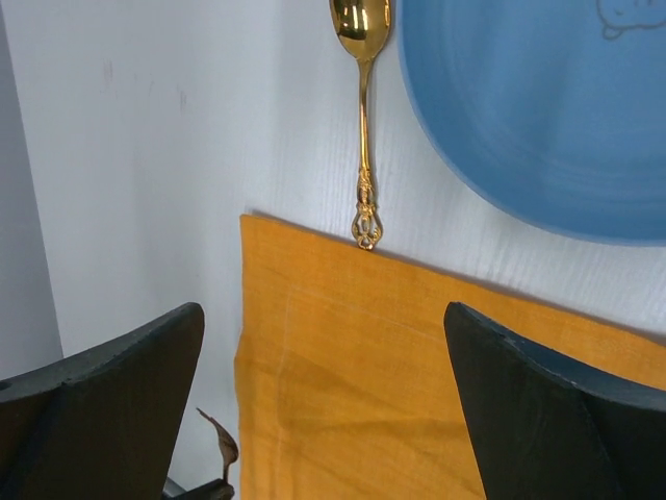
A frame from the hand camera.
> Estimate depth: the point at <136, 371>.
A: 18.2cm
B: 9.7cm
B
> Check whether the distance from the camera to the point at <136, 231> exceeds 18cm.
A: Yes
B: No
A
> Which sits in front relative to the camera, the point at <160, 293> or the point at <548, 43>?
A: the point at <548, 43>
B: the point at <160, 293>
A
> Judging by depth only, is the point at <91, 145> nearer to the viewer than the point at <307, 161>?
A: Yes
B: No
B
